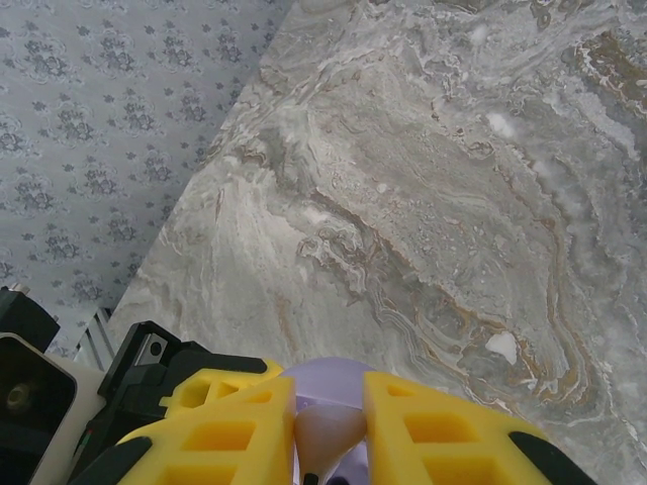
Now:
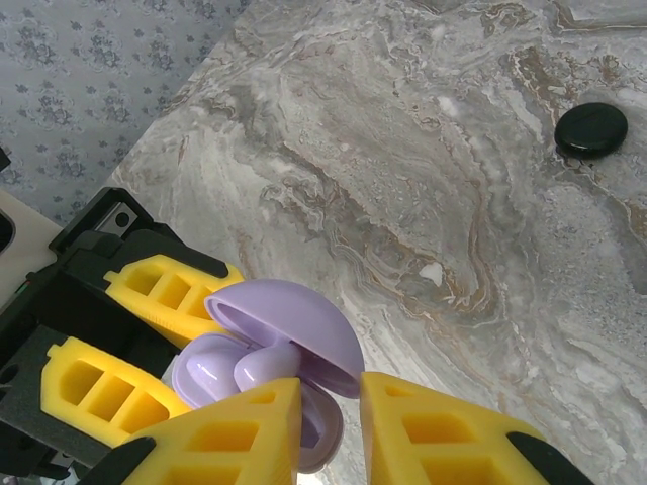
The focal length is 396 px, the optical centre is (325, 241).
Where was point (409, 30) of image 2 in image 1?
[444, 38]
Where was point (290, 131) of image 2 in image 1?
[322, 175]
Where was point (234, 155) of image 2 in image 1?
[267, 206]
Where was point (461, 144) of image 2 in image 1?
[523, 173]
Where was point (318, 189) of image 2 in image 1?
[357, 241]
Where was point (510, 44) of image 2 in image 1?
[574, 34]
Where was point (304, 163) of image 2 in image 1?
[340, 210]
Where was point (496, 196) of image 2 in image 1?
[579, 239]
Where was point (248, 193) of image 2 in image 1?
[284, 249]
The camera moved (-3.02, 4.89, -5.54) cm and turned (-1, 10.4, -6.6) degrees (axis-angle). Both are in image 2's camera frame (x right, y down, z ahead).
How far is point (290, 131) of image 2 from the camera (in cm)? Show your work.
Same point in image 1: (322, 175)
Lens distortion: small
With the camera's turn undone = (322, 175) rotated by (1, -10.4, 6.6) degrees = (258, 163)
Shift in x = 258 − 290 = -32 px
Pixels from centre = 258 − 325 = -67 px
Depth = (focal length × move right − pixels from centre × move ahead) ÷ shift = (396 × (-3.02) − (-67) × (-5.54)) ÷ (-32) = (-1195.92 − 371.18) ÷ (-32) = -1567.1 ÷ (-32) = 49.0 cm
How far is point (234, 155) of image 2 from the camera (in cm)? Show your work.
Same point in image 1: (267, 206)
Lens distortion: small
With the camera's turn undone = (267, 206) rotated by (1, -10.4, 6.6) degrees = (196, 186)
Shift in x = 196 − 234 = -38 px
Pixels from centre = 196 − 325 = -129 px
Depth = (focal length × move right − pixels from centre × move ahead) ÷ shift = (396 × (-3.02) − (-129) × (-5.54)) ÷ (-38) = (-1195.92 − 714.66) ÷ (-38) = -1910.58 ÷ (-38) = 50.3 cm
